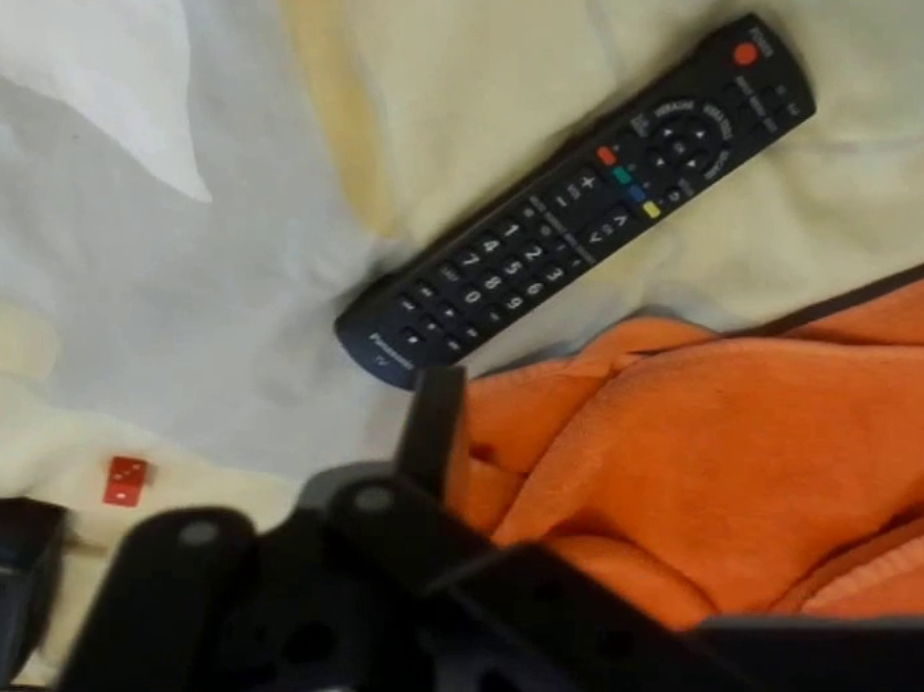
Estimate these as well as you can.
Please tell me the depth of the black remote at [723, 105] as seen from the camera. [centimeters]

The camera is 36.6 centimeters from the black remote at [723, 105].

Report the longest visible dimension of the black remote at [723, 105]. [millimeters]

Around 214 millimeters, longest side.

